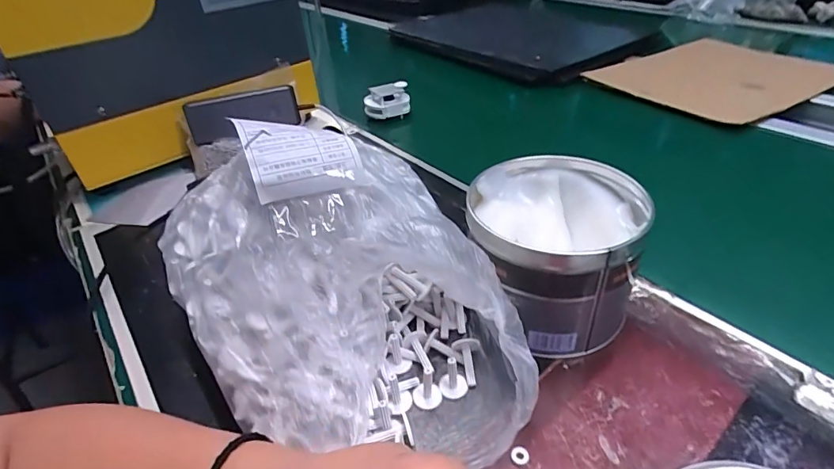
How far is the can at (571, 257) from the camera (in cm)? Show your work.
Endpoints: (559, 155), (559, 359)
Physical size ≈ 16.0 cm
Size in pixels = 359 − 155 = 204 px
Focal length ≈ 450 px
Distance = focal length × physical size / size in pixels = 450 × 16.0 / 204 = 35.3 cm
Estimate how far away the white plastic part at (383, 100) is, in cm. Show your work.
Endpoints: (362, 100), (410, 100)
Physical size ≈ 7.4 cm
Size in pixels = 410 − 362 = 48 px
Distance = focal length × physical size / size in pixels = 450 × 7.4 / 48 = 69.4 cm
